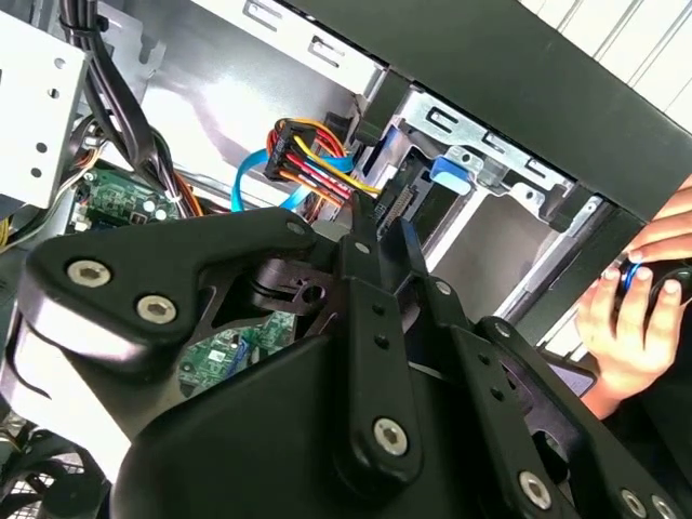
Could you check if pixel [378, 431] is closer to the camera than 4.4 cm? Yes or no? no
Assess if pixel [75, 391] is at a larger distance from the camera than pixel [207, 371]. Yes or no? no
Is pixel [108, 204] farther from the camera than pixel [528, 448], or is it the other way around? pixel [108, 204]
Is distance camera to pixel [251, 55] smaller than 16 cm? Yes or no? no
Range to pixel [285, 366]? 7.7 cm
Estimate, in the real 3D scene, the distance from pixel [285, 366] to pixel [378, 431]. 2.1 cm
